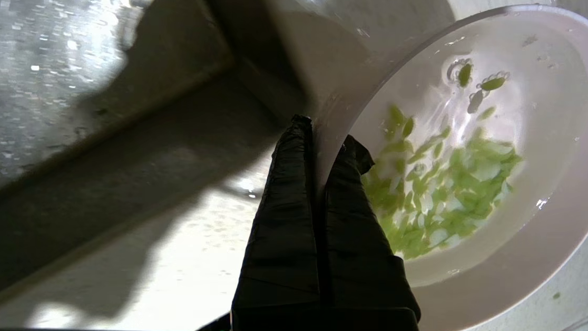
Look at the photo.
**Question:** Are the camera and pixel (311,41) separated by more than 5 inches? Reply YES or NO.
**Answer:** YES

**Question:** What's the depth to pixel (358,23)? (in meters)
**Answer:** roughly 0.209 meters

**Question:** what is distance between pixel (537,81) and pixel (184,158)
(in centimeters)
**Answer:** roughly 18.6 centimeters

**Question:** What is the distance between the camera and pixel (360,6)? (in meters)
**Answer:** roughly 0.205 meters

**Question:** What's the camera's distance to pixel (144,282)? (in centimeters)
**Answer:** roughly 23.5 centimeters

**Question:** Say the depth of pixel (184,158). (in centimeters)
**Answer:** roughly 21.5 centimeters

